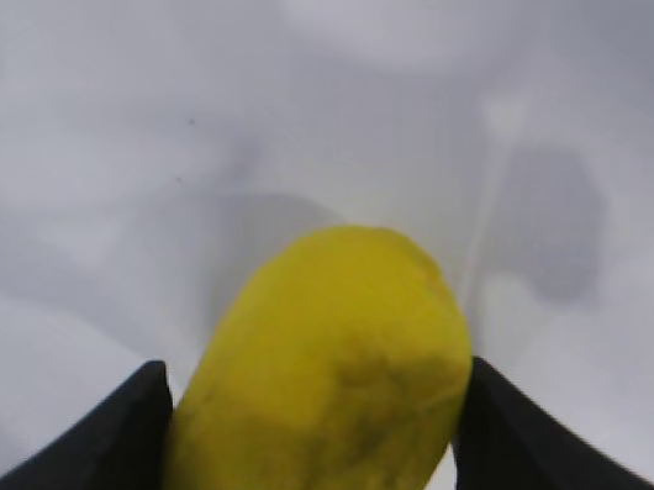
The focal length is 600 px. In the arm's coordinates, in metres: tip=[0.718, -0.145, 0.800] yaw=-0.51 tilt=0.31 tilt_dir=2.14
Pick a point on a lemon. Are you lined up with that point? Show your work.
Lemon: at (321, 401)
Spot straight below the gripper: (310, 400)
Offset right in the picture ≈ 0.007 m
Offset up in the picture ≈ 0.012 m
Picture right, in the arm's axes = (cos(yaw), sin(yaw)) = (cos(-0.51), sin(-0.51)) = (0.873, -0.488)
Picture up, in the arm's axes = (-sin(yaw), cos(yaw)) = (0.488, 0.873)
Move = offset right × picture right + offset up × picture up = 0.007 × (0.873, -0.488) + 0.012 × (0.488, 0.873) = (0.012, 0.007) m
Goal = tip + move = (0.718, -0.145) + (0.012, 0.007) = (0.730, -0.138) m
Length of the move = √(0.012² + 0.007²) = 0.014 m
Lined up (within 0.02 m)? 0.014 < 0.02, so yes
